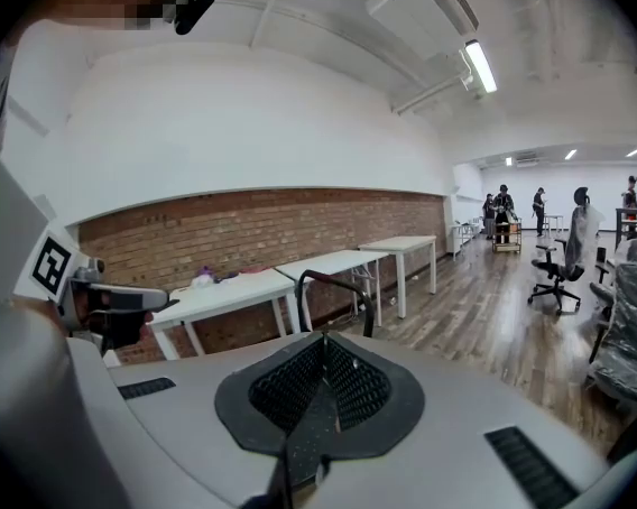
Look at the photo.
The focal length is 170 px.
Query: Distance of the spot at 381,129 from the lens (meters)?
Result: 1.877 meters
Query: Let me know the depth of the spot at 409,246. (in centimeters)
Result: 151.0 centimeters
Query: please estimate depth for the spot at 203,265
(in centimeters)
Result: 118.6 centimeters
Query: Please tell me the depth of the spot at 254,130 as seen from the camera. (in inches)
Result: 45.6 inches
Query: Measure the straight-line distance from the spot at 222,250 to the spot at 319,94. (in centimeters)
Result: 183.4 centimeters
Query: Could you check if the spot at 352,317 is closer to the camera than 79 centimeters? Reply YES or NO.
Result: NO
